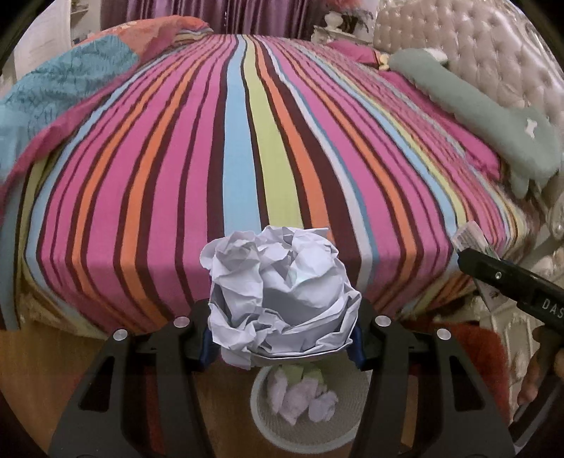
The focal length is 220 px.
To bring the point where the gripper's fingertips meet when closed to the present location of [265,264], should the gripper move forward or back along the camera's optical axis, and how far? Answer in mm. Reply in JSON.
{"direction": "back", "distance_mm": 45}

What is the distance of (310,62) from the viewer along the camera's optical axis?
22.29 inches

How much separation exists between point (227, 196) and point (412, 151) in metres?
0.317

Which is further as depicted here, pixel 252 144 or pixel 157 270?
pixel 252 144

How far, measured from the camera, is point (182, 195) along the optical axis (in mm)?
184

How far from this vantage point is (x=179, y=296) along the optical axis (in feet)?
0.554

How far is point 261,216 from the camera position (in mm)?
187

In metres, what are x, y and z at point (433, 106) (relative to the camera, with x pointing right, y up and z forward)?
(0.521, 0.420, 0.520)

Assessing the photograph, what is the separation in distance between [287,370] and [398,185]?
0.473 m

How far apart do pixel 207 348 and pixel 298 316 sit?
0.037m

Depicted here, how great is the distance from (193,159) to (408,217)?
245mm

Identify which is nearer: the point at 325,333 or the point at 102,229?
the point at 325,333

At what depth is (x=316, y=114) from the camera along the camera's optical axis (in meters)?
0.308

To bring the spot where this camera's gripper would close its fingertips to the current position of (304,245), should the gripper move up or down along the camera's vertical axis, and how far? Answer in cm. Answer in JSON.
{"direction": "up", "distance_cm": 2.7}

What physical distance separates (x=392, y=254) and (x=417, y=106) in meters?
0.674

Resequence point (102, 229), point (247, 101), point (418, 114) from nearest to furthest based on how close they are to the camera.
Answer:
1. point (102, 229)
2. point (247, 101)
3. point (418, 114)

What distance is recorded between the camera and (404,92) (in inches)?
24.13

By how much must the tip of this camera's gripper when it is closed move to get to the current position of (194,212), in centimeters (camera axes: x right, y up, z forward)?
(-7.6, 4.9, 4.7)

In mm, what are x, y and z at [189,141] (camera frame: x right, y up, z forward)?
(-108, 103, 224)

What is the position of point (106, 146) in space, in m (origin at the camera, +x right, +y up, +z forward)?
(-0.235, 0.112, 0.204)

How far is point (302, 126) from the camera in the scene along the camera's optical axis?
0.277m

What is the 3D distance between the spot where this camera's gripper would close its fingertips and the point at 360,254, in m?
0.093

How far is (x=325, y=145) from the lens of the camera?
0.840 ft

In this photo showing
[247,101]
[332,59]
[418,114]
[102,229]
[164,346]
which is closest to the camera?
[164,346]

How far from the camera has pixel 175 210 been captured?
0.577 ft

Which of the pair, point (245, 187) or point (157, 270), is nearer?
point (157, 270)
